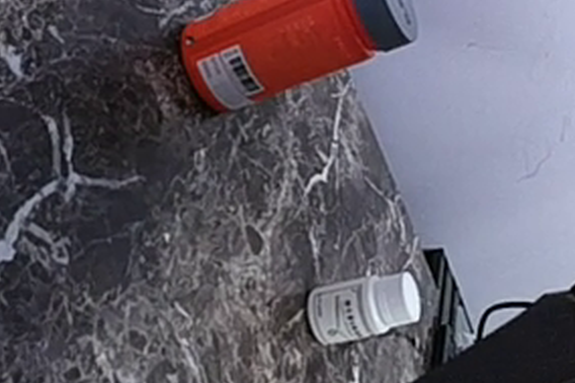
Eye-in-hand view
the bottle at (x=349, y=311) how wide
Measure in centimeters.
3.1 cm.
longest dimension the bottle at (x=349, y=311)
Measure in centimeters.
6.4 cm.
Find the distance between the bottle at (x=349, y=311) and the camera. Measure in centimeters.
37.6 cm.
